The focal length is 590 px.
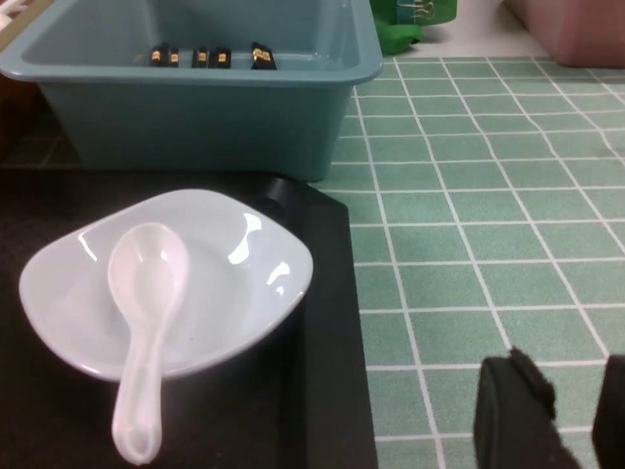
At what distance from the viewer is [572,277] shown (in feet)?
1.093

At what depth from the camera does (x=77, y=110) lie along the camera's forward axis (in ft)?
1.190

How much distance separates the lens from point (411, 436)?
0.828 feet

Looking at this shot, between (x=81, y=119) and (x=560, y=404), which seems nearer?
(x=560, y=404)

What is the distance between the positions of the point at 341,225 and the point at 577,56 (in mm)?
378

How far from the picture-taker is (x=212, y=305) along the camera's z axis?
0.962 feet

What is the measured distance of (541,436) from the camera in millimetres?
85

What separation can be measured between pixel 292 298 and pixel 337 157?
18.7cm

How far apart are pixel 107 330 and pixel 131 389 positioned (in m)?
0.059

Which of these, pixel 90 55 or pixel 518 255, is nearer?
pixel 518 255

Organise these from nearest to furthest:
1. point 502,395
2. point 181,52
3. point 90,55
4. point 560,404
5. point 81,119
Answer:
point 502,395 → point 560,404 → point 81,119 → point 90,55 → point 181,52

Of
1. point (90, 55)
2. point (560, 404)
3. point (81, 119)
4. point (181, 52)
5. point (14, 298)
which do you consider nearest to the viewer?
point (560, 404)

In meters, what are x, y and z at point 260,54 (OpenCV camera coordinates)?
(-0.049, -0.169, 0.561)

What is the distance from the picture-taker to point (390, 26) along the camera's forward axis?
0.588 meters

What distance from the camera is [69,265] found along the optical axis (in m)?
0.305

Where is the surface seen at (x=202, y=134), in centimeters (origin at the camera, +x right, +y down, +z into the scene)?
(-6.8, -6.3, 37.6)

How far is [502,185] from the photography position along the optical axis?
0.408 metres

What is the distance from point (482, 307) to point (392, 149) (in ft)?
0.559

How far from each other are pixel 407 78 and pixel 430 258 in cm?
25.9

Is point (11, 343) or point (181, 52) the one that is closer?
point (11, 343)

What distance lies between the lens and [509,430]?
0.086 meters

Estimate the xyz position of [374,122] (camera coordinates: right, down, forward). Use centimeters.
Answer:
(5.1, -9.1, 48.0)

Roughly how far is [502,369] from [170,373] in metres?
0.169
